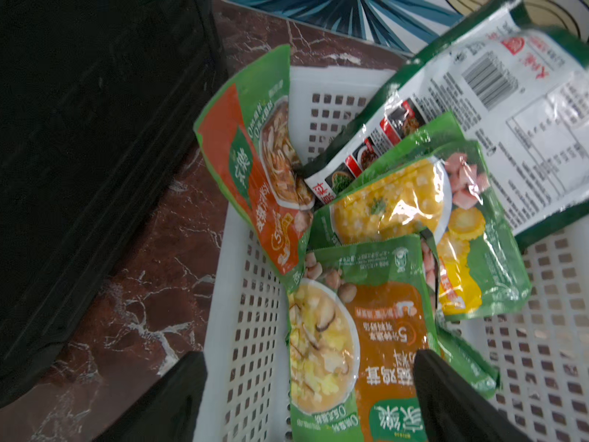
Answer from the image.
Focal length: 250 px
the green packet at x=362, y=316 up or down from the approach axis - Down
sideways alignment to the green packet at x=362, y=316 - 4.1cm to the right
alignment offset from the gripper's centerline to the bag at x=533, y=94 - 14.5cm to the right, 8.4cm up
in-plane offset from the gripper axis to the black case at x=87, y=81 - 14.4cm to the left, 9.1cm up
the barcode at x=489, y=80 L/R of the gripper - Right
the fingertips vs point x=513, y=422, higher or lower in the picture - Higher
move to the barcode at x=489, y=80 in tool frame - 12.8cm to the right, 9.2cm up, 13.4cm forward
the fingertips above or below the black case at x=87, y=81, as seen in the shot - Below
